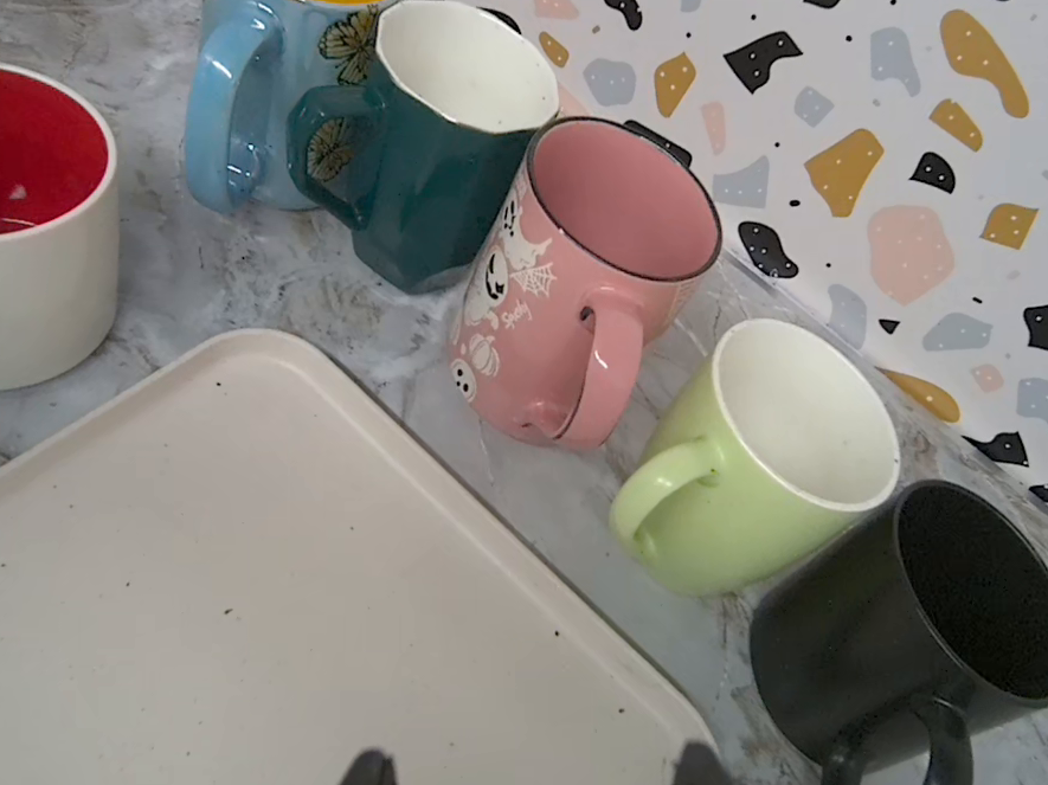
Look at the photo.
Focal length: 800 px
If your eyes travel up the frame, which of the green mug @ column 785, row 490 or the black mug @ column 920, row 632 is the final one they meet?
The green mug
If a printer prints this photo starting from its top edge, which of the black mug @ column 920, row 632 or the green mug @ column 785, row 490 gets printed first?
The green mug
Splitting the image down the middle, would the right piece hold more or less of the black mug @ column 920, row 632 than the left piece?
More
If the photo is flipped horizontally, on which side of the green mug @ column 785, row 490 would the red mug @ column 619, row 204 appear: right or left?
Right
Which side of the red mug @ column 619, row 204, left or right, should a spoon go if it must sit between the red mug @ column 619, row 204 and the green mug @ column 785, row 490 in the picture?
Right
